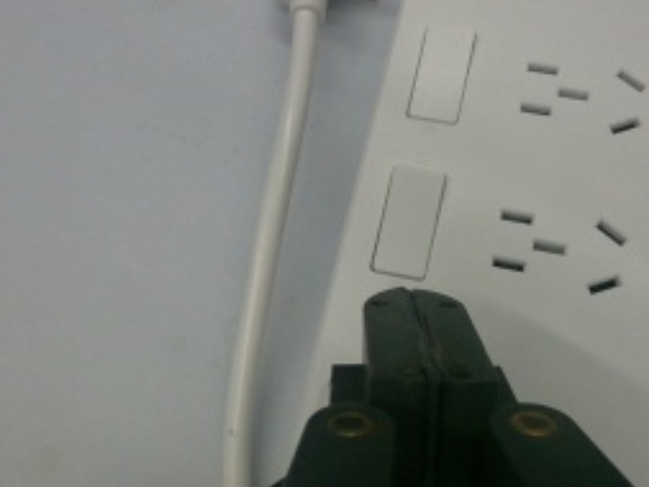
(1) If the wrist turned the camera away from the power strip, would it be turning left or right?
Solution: Left.
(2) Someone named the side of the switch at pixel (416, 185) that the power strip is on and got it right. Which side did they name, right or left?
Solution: Right.
